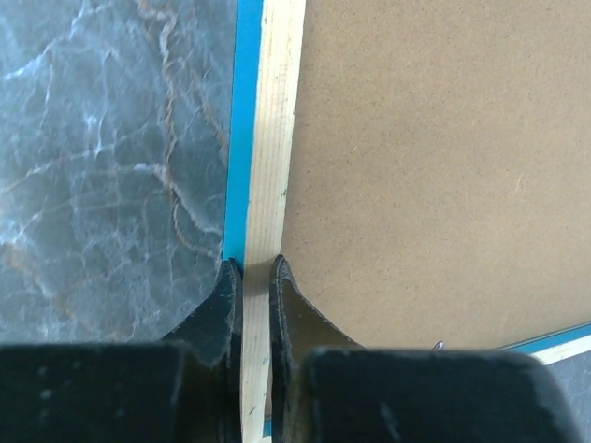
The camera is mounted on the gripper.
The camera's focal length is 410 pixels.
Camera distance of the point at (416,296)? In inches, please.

8.4 inches

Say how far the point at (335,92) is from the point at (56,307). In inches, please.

4.9 inches

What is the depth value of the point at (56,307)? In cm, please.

13.2 centimeters

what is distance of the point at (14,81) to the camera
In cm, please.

10.8 centimeters

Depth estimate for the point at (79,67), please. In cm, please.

11.5 centimeters

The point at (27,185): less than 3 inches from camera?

nope

